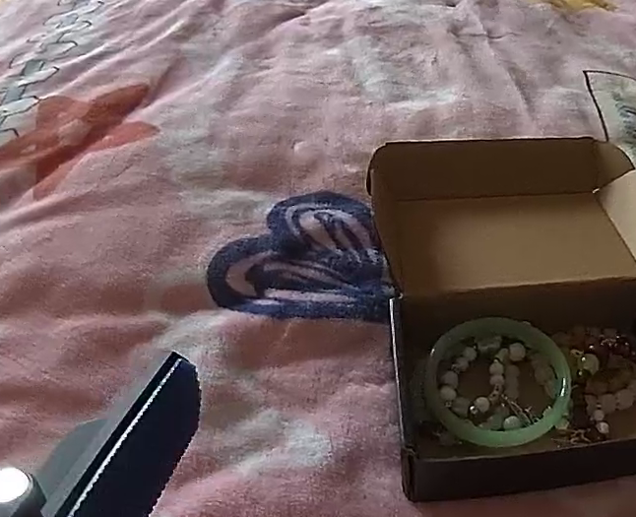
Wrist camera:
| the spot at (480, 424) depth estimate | 28.1 centimeters |
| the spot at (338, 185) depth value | 41.1 centimeters |
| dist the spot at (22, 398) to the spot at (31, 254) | 11.2 centimeters |
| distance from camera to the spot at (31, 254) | 38.3 centimeters |
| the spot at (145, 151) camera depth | 45.4 centimeters |
